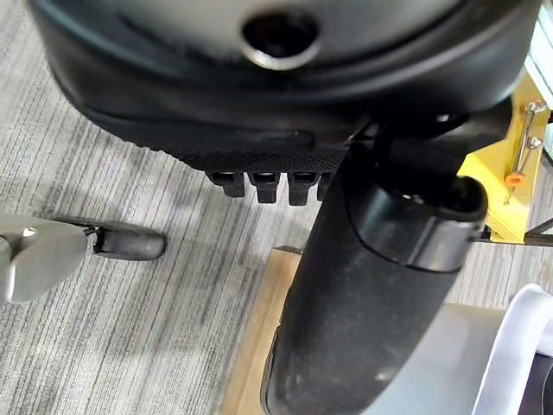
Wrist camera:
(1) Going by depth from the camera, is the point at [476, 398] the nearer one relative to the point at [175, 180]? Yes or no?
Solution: yes
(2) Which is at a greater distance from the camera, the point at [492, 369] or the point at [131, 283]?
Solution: point at [131, 283]
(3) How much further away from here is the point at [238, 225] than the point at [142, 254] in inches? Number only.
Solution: 3.7
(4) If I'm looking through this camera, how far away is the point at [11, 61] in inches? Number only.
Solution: 17.2
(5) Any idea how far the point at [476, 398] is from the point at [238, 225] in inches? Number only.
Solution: 19.2
